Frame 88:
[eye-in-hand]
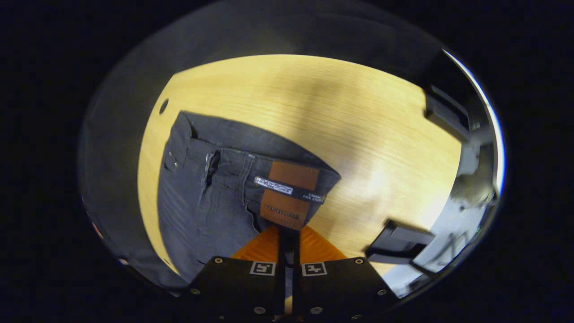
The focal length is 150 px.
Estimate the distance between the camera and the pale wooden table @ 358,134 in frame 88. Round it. About 13 centimetres
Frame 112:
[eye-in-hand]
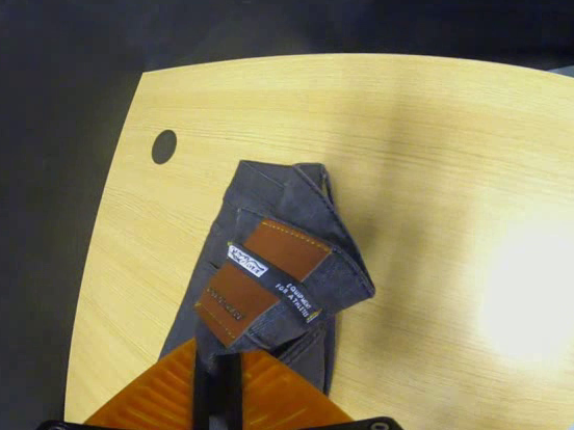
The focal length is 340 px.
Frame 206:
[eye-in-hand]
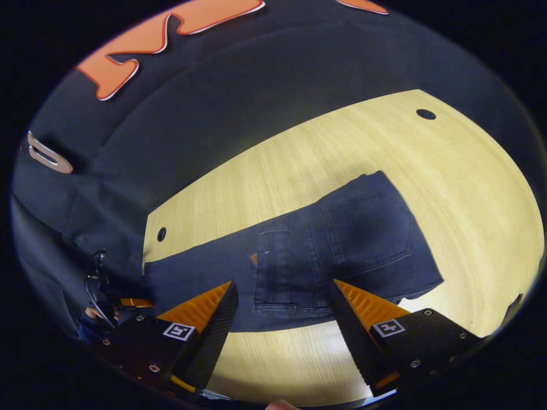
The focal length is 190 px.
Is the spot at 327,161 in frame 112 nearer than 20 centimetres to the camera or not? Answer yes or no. No
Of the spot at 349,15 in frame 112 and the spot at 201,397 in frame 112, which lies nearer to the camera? The spot at 201,397 in frame 112
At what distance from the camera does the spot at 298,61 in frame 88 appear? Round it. About 16 centimetres
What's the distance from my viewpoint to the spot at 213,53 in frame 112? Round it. About 65 centimetres
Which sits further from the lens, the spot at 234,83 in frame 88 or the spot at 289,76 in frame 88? The spot at 234,83 in frame 88
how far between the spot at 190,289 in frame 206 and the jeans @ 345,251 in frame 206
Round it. About 34 centimetres
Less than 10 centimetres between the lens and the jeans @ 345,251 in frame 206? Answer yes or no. No
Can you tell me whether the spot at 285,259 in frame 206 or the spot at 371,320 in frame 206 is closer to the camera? The spot at 371,320 in frame 206
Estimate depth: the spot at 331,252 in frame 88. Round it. About 8 centimetres
